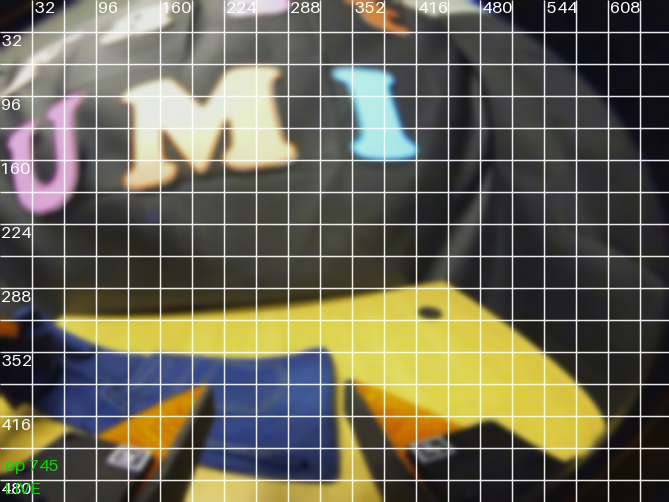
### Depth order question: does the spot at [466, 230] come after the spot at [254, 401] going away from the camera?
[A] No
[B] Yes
[B] Yes

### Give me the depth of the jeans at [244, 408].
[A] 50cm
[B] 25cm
[B] 25cm

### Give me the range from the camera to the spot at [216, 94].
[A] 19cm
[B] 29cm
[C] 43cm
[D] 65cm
[C] 43cm

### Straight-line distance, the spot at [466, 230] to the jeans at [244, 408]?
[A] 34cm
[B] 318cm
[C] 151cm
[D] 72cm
[D] 72cm

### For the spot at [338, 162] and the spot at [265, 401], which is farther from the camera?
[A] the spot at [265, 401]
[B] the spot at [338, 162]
[B] the spot at [338, 162]

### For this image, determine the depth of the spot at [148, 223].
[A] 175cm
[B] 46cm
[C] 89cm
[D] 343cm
[B] 46cm

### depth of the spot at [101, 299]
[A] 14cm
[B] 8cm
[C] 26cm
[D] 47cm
[D] 47cm

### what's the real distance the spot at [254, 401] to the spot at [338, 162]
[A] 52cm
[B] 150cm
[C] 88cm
[A] 52cm

